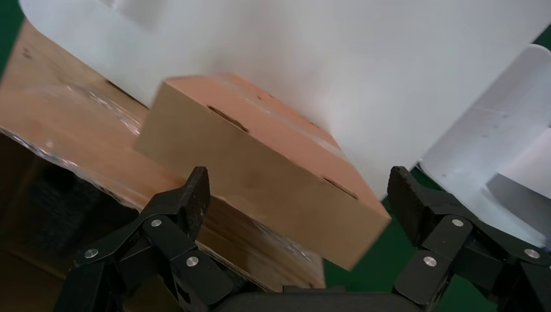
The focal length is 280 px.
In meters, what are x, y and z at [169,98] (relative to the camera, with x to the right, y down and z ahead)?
(-0.061, -0.035, 0.161)

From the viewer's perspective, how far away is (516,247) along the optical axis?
0.10 metres

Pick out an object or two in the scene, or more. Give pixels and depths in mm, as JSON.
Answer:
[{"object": "small cardboard box", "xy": [260, 171], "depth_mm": 178}]

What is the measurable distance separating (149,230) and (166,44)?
0.931 feet

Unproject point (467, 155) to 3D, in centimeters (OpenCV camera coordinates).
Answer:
(50.8, -1.0, 74.4)

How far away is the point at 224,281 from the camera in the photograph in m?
0.08

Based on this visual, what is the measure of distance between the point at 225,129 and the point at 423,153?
0.34 meters

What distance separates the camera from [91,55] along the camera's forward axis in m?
0.32

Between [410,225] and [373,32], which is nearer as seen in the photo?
[410,225]

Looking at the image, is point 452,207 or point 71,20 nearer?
point 452,207

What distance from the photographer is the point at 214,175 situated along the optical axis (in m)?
0.18

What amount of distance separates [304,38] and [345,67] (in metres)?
0.07

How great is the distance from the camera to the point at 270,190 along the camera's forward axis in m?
0.18

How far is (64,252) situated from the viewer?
0.38 meters

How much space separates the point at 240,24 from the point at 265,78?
0.07 meters

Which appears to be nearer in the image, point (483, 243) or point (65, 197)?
point (483, 243)

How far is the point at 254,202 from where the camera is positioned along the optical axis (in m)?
0.18

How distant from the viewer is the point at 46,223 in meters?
0.36
